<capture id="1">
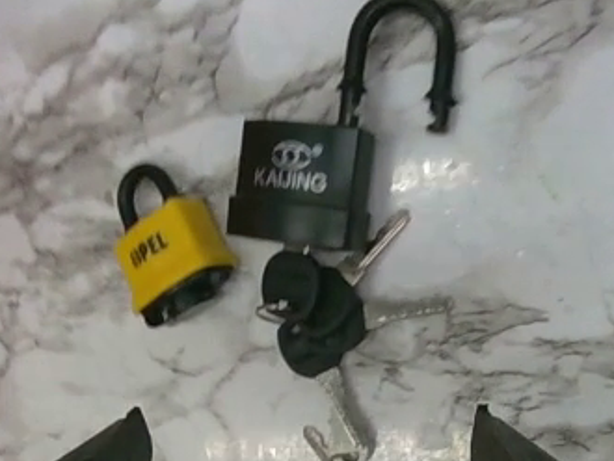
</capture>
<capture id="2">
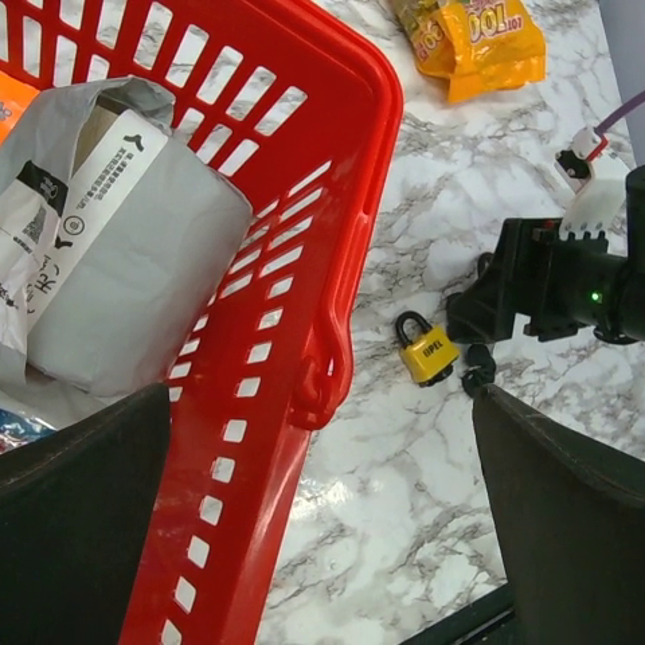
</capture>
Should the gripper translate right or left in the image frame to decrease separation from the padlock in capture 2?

right

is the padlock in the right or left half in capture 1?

left

